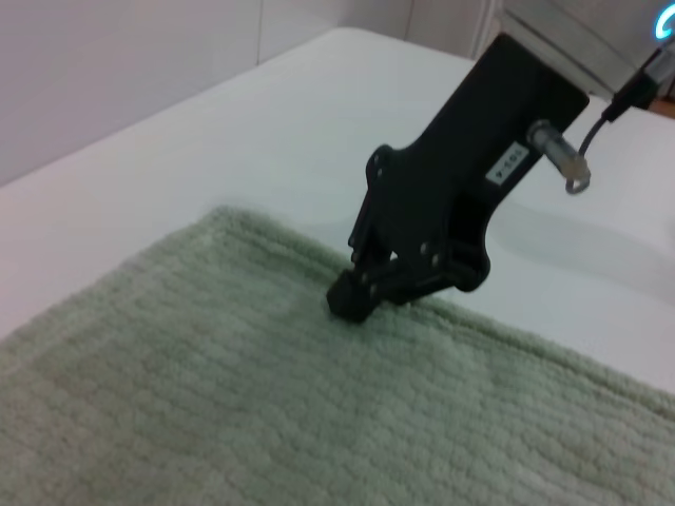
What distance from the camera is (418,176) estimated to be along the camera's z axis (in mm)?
268

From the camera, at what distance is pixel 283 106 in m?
0.513

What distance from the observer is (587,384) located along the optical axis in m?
0.295

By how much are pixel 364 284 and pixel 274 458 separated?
0.089 metres

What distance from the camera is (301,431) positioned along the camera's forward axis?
0.841ft

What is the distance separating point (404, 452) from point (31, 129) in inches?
11.12

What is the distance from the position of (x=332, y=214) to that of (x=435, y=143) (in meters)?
0.141

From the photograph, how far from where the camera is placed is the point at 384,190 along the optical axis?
0.280 meters

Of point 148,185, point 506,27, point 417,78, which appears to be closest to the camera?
point 506,27

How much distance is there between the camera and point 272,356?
0.286 metres

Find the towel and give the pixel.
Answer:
(212, 401)

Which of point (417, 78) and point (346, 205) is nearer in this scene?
point (346, 205)

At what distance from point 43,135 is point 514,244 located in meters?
0.292

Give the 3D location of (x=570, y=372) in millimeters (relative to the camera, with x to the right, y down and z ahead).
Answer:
(111, 55, 300)

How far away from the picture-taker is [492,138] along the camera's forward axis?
24.7 centimetres

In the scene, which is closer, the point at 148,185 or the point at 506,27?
the point at 506,27

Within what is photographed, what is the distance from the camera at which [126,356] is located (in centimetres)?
27.4

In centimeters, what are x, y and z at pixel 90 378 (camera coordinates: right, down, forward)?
(-9.7, 5.0, 26.3)
